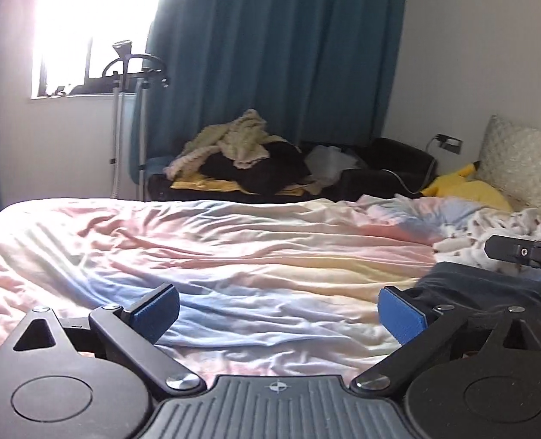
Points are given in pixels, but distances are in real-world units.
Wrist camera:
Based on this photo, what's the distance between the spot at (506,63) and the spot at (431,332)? 1.87 metres
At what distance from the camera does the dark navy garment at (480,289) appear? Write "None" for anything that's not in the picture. 0.54 metres
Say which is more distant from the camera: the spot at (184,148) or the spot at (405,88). the spot at (405,88)
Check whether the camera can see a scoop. no
